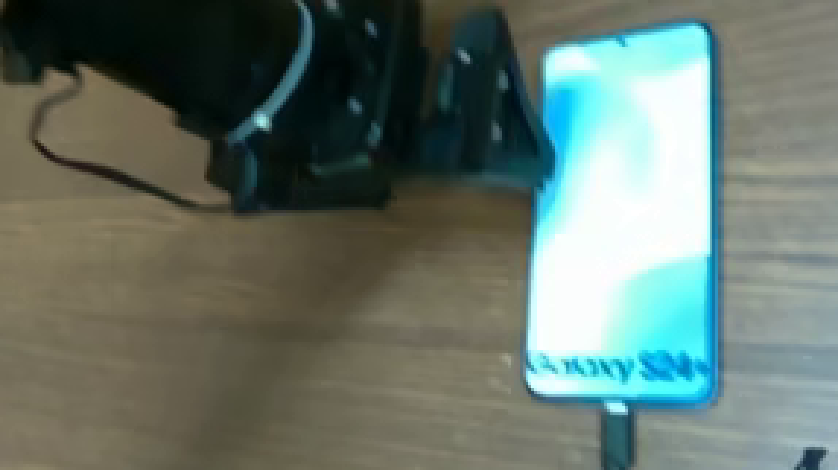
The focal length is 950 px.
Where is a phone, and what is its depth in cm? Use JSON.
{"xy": [623, 258], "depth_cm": 38.1}
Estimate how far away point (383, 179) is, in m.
0.348
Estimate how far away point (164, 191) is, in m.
0.554
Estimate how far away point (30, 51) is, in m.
0.298
